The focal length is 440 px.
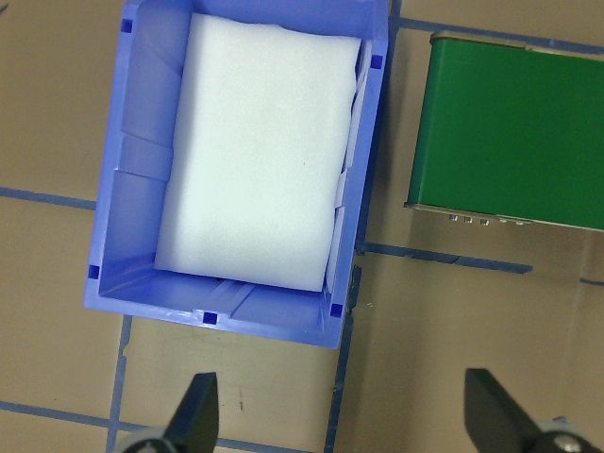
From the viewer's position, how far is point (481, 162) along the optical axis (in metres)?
0.39

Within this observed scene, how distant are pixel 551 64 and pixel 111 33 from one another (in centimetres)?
43.8

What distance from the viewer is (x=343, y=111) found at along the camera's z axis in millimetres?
431

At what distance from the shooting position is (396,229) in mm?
465

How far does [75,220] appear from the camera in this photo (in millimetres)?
478

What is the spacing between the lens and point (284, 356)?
0.47m

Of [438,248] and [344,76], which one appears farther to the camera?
[438,248]

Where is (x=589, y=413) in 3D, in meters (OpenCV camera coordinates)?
(0.304, 0.200, 0.465)

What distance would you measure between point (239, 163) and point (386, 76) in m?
0.18

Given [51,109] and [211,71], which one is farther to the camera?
[51,109]

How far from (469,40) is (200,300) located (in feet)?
1.07

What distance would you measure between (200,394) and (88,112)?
0.44 meters

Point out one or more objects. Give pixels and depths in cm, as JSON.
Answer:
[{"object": "smooth white foam liner", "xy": [260, 150], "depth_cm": 43.5}]

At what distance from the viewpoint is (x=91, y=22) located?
0.47m

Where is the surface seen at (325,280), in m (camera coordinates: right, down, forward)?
(0.020, 0.056, 0.451)

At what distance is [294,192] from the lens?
1.430 feet

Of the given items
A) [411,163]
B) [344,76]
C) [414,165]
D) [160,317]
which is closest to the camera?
[160,317]

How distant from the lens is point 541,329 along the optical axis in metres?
0.46
